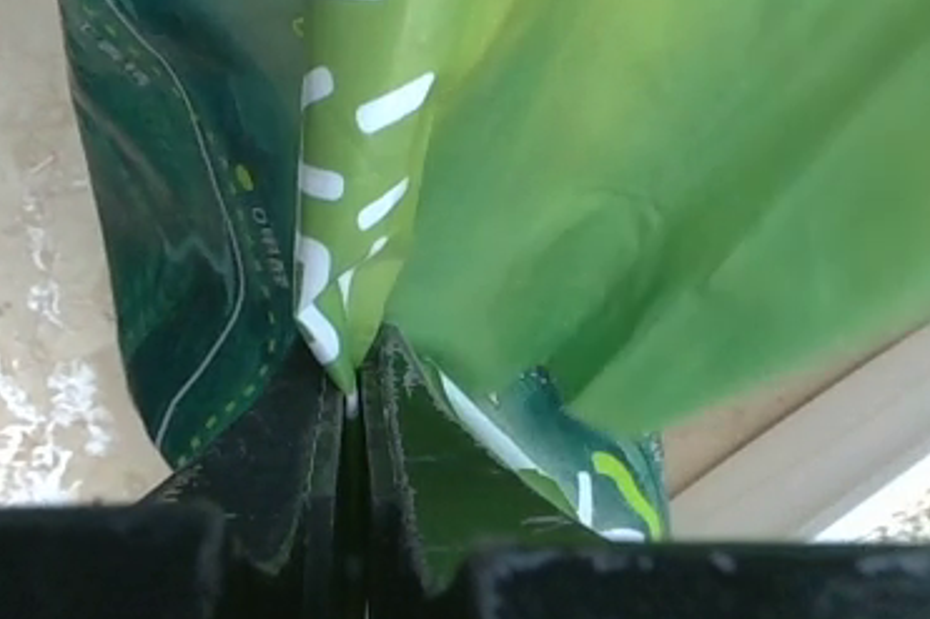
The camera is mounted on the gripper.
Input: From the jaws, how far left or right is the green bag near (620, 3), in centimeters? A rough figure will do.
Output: Maybe 4 cm to the right.
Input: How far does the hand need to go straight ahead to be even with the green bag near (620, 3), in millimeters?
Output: 40 mm ahead.
